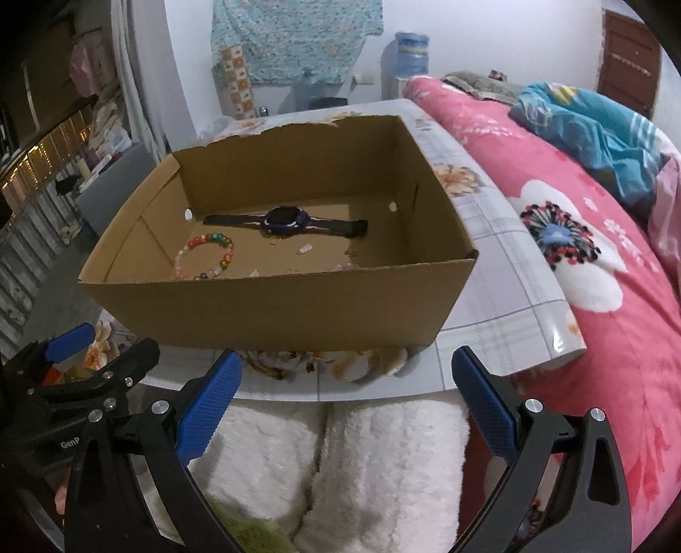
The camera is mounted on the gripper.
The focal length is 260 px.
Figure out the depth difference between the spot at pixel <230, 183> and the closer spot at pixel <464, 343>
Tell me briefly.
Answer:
0.104 m behind.
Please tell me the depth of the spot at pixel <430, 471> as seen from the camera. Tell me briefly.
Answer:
Around 0.158 m.
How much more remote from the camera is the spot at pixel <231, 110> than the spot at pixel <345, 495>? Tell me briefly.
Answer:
I'd say 1.512 m.
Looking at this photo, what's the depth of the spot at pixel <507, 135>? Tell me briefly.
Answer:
It's 0.415 m away.
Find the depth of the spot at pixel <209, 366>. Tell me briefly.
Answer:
The depth is 0.206 m.
